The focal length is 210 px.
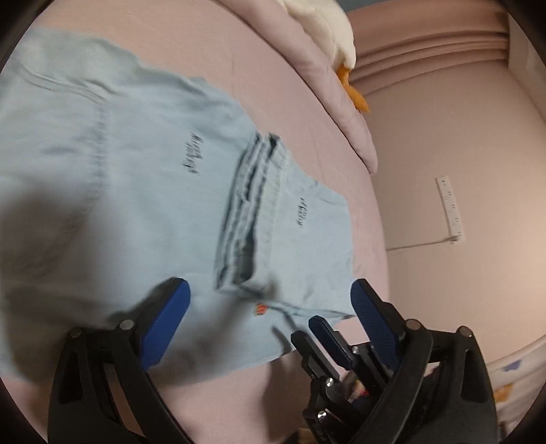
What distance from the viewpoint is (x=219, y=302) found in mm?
137

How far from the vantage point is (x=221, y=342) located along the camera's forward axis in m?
0.128

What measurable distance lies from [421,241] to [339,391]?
4.035 feet

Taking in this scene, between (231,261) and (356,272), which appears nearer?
(231,261)

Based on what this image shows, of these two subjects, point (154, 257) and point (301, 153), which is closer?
point (154, 257)

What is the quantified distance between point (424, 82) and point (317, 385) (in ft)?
6.176

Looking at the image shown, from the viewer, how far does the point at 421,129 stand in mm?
1051

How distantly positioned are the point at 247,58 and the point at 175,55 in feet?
0.502

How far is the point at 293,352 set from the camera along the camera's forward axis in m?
0.197

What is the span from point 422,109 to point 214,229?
164.1 cm

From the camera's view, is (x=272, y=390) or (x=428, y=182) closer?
(x=272, y=390)

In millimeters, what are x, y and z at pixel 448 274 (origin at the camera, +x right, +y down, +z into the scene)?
(1032, 305, 882)

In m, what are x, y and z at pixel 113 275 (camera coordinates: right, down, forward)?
(-0.082, 0.027, 0.082)

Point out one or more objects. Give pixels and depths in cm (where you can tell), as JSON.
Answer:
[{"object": "light blue pants", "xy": [136, 191], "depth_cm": 10.1}, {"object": "pink bed sheet", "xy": [300, 102], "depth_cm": 38.2}, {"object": "striped waistband", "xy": [249, 205], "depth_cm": 17.0}, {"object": "pink blanket", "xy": [341, 113], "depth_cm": 53.8}, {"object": "white plush toy", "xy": [324, 27]}]

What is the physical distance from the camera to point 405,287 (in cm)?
103.7

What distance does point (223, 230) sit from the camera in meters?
0.152

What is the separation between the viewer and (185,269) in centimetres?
12.1

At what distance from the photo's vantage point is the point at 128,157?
9.9cm
